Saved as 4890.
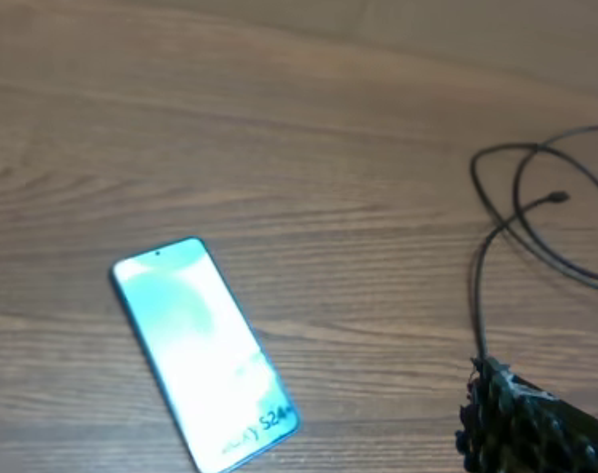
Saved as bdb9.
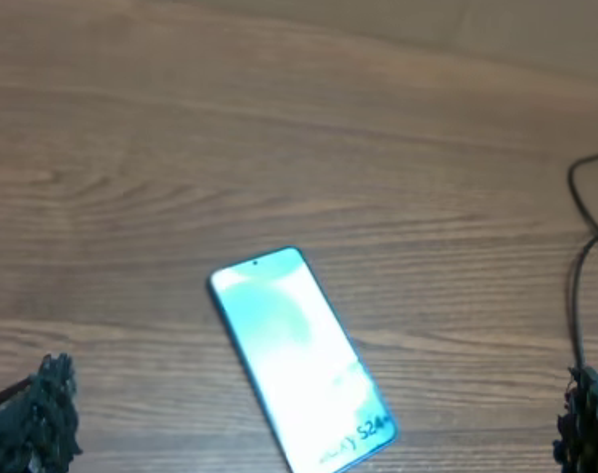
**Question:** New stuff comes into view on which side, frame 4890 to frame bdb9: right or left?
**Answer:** left

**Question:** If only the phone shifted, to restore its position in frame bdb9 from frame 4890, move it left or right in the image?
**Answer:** right

